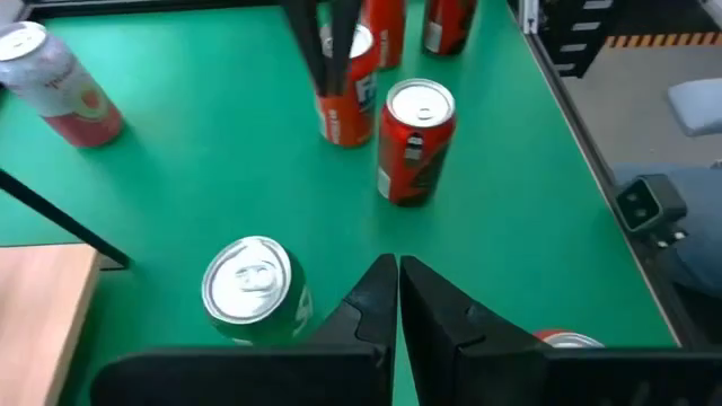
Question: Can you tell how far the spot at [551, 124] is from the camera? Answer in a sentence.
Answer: I'd say 445 millimetres.

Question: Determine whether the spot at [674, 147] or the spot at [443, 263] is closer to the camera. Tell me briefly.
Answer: The spot at [443, 263], by the look of it.

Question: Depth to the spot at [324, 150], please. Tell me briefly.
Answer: Approximately 423 millimetres.

